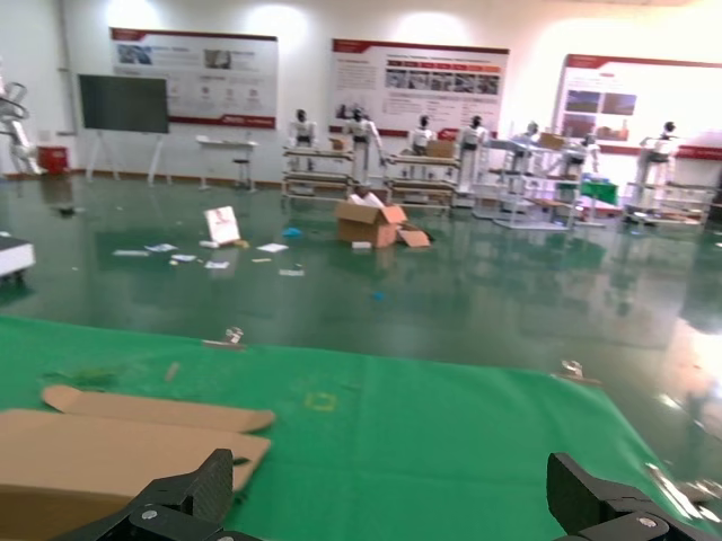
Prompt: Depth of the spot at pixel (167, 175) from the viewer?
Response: 6.66 m

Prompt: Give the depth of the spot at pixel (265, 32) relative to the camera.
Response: 5.99 m

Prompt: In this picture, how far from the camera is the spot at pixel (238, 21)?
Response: 5.95 m

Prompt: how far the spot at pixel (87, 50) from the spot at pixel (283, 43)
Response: 2.76 m

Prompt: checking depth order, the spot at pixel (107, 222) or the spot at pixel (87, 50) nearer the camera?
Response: The spot at pixel (107, 222)

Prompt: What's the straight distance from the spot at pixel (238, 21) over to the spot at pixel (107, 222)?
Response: 3.34 m

